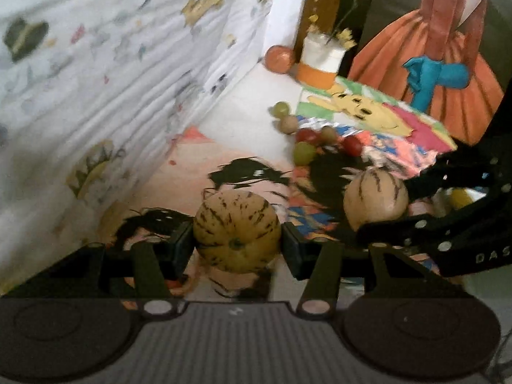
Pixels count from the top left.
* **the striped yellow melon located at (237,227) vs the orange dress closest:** The striped yellow melon.
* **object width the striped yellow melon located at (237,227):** 4.7 cm.
